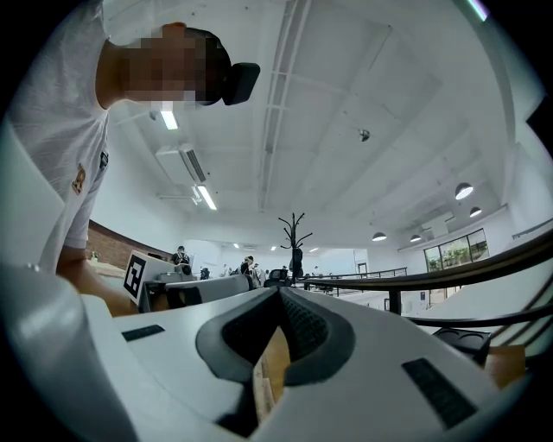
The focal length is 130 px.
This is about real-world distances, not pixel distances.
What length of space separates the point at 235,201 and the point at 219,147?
8.098ft

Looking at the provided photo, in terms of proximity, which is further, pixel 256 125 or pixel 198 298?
pixel 256 125

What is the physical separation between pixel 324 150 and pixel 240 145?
213.0cm

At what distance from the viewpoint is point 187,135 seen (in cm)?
225.1

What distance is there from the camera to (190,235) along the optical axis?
5.17 m

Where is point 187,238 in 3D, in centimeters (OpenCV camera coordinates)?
(-405.6, 61.1, 513.0)

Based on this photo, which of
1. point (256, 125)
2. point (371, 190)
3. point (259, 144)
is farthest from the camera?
point (371, 190)

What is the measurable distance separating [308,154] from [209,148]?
8.471ft

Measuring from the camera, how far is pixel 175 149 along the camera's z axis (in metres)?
2.03

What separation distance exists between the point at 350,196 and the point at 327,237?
208.4 cm

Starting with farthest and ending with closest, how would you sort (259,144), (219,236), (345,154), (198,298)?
(219,236), (345,154), (259,144), (198,298)

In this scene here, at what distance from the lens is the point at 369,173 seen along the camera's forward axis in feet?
11.74

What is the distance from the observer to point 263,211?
5.72 meters

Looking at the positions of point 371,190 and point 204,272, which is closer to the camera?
point 371,190

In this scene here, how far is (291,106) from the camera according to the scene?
84.44 inches

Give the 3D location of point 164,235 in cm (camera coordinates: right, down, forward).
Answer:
(-410.2, 37.1, 385.3)

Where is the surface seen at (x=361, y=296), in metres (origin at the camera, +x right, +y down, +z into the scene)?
(4.317, 3.722, 5.648)

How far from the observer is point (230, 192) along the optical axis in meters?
4.54

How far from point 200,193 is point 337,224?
572.7 cm

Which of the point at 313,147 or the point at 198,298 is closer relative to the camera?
the point at 198,298

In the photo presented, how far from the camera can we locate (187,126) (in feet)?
6.87

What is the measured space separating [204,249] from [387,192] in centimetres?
833.8

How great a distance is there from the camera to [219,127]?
2.35 m
